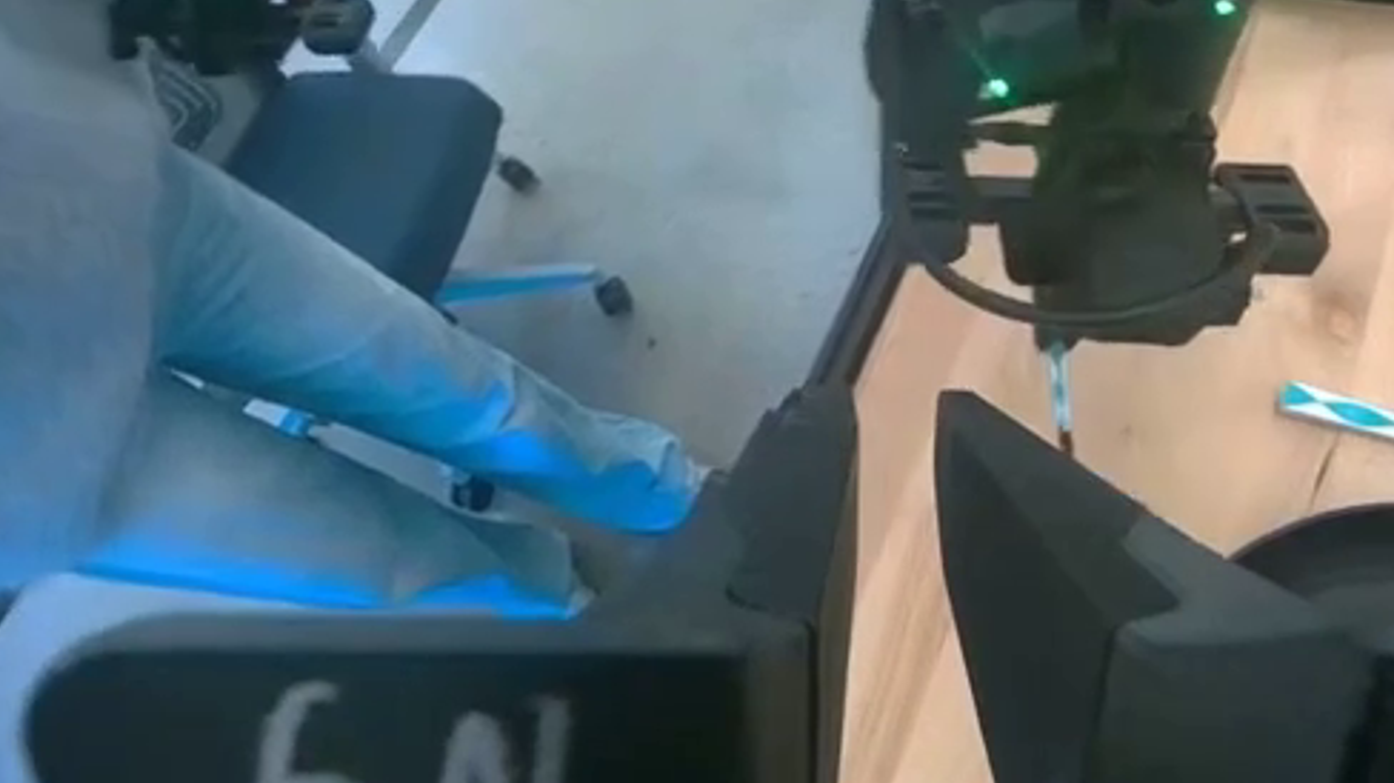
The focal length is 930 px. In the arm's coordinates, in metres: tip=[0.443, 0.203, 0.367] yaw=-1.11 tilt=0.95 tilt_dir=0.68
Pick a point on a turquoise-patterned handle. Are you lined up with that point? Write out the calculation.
Turquoise-patterned handle: pixel (1315, 404)
Going straight down, the gripper lands at: (1075, 768)
Error right in the image ≈ 0.136 m
Error up in the image ≈ 0.153 m
Image right, in the arm's axes = (cos(yaw), sin(yaw)) = (cos(-1.11), sin(-1.11)) = (0.445, -0.896)
Image up, in the arm's axes = (-sin(yaw), cos(yaw)) = (0.896, 0.445)
Move = error right × image right + error up × image up = 0.136 × (0.445, -0.896) + 0.153 × (0.896, 0.445) = (0.198, -0.054) m
New position = tip + move = (0.443, 0.203) + (0.198, -0.054) = (0.641, 0.149) m
Distance to move = √(0.198² + (-0.054)²) = 0.205 m
Lined up (within 0.02 m)? 0.205 ≥ 0.02, so no
